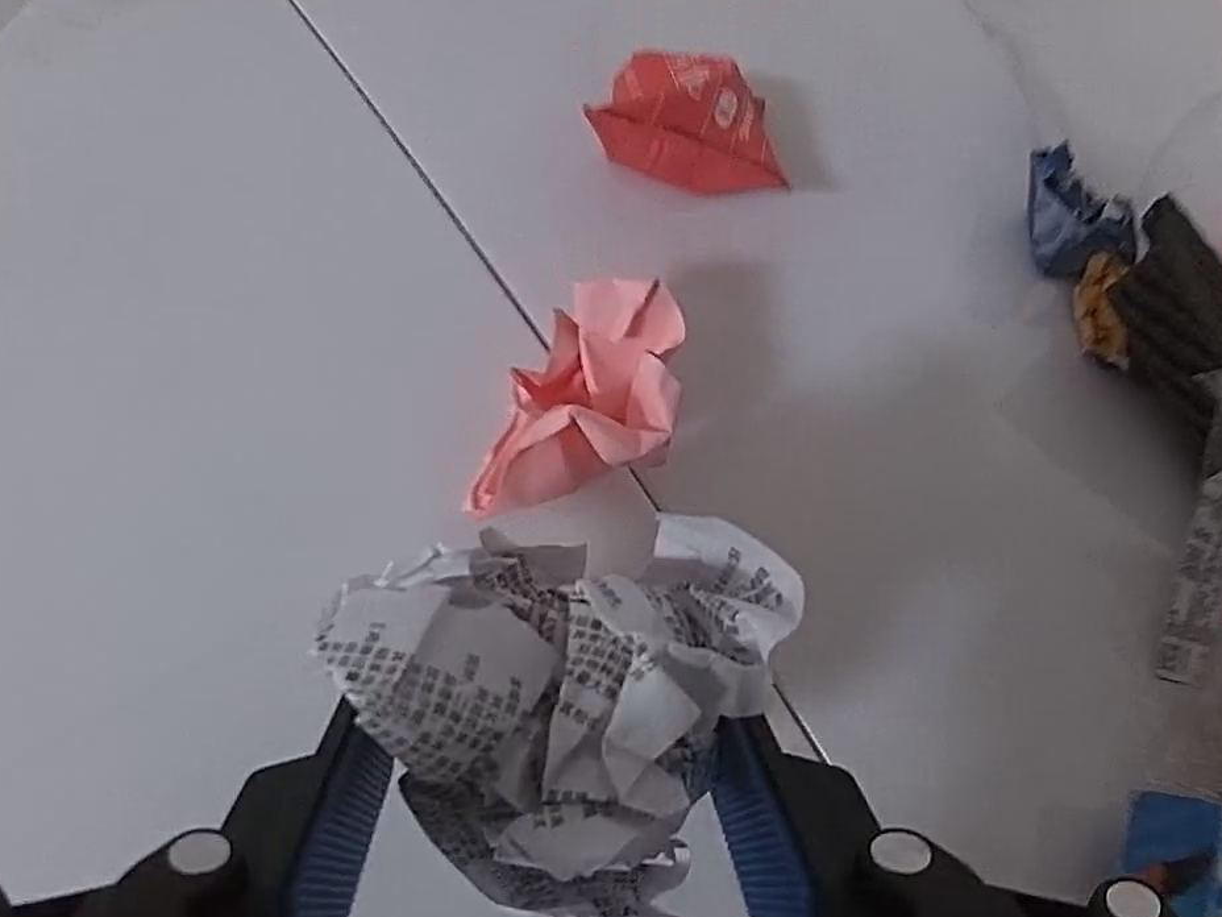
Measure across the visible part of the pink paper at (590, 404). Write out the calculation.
Actual size ≈ 4.8 cm
Edge pixels: (557, 497), (635, 281)
Size in the image = √((635 − 557)² + (497 − 281)²) = 230 px
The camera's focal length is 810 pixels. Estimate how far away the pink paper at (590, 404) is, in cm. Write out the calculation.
Distance from the camera = focal length × actual size / size in the image = 810 × 4.8 / 230 = 16.9 cm
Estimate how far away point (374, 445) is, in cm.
17.6
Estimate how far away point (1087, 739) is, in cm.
16.4
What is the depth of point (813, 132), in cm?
23.7
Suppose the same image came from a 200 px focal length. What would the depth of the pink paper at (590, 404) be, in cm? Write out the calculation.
Distance from the camera = focal length × actual size / size in the image = 200 × 4.8 / 230 = 4.2 cm
